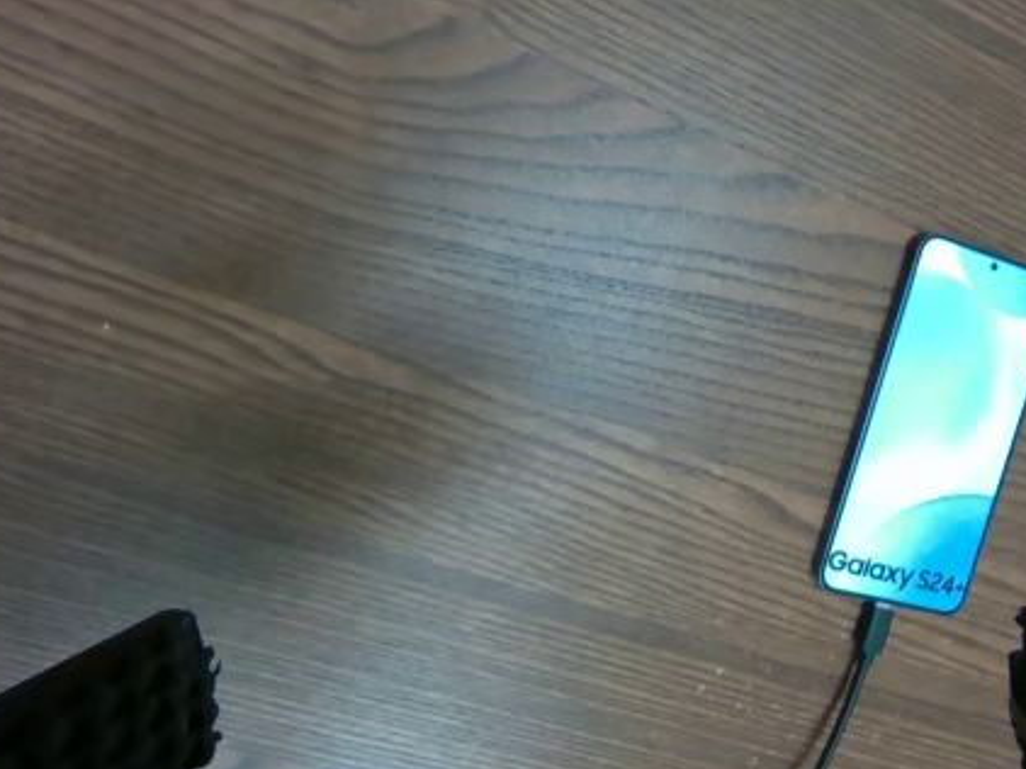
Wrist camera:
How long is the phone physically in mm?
156 mm
